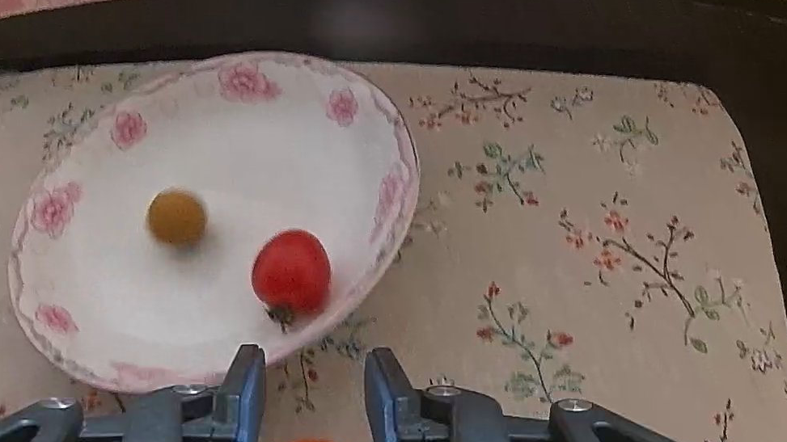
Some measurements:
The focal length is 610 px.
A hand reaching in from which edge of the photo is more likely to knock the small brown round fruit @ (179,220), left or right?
Left.
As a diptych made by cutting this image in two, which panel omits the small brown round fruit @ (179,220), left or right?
Right.
